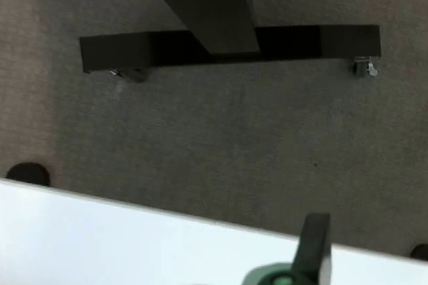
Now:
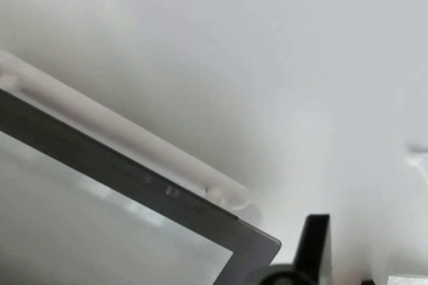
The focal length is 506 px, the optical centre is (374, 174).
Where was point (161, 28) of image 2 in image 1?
[62, 279]
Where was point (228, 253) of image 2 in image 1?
out of view
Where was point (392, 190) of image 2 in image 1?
out of view
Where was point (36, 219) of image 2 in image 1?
out of view
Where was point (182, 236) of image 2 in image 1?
out of view
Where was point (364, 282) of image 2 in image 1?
out of view
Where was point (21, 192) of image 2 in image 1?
out of view
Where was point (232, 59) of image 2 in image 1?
out of view
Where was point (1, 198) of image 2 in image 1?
out of view
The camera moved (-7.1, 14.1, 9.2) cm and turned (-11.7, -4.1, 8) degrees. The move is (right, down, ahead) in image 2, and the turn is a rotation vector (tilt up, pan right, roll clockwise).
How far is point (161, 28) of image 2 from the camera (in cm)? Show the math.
Match in image 1: (62, 279)
Lens distortion: small
Without the rotation = (62, 279) rotated by (11.7, 4.1, -8) degrees = (127, 209)
Shift in y = 209 - 28 = 181 px
Pixels from centre = 209 - 174 = 35 px
Depth = (focal length * move down - pixels from centre * move ahead) / shift = (506 * 14.1 - 35 * 9.2) / 181 = (7134.6 - 322) / 181 = 6812.6 / 181 = 37.6 cm
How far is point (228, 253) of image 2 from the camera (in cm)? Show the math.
Match in image 1: out of view, so can't triangulate
Depth by eye: about 37.3 cm
